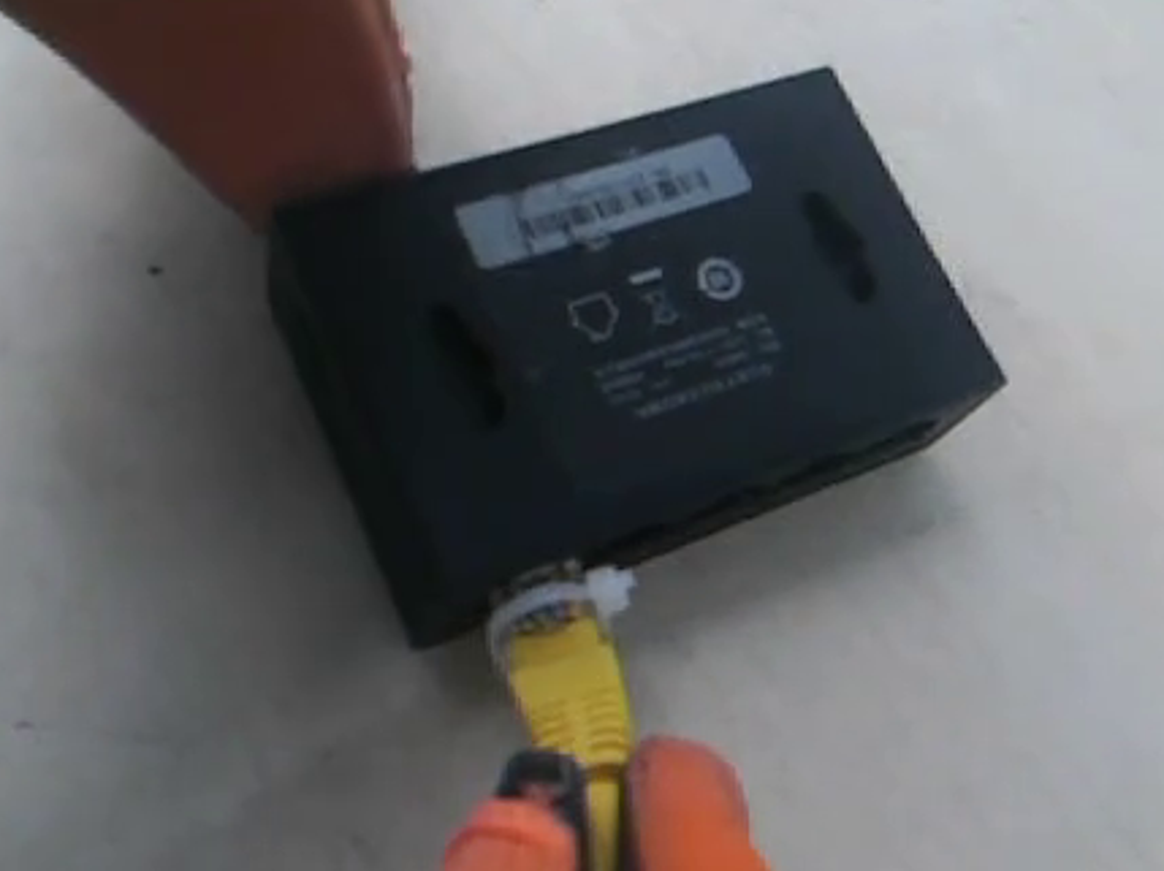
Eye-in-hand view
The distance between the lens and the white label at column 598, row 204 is 17 cm.
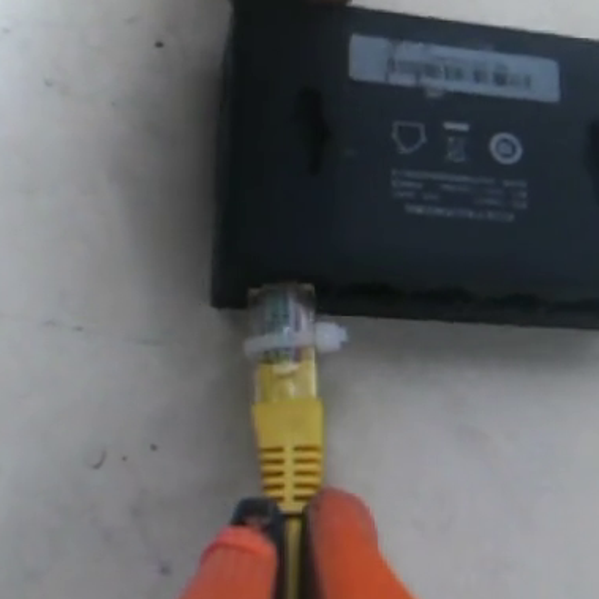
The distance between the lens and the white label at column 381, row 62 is 14 cm.
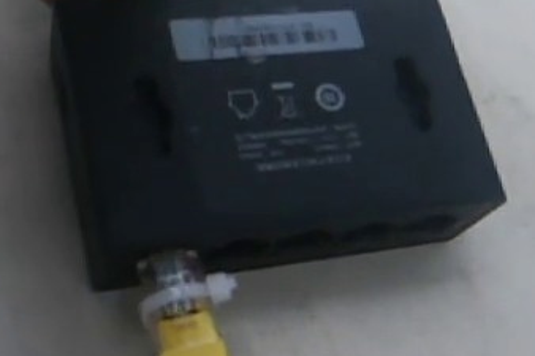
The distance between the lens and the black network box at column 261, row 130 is 15 cm.
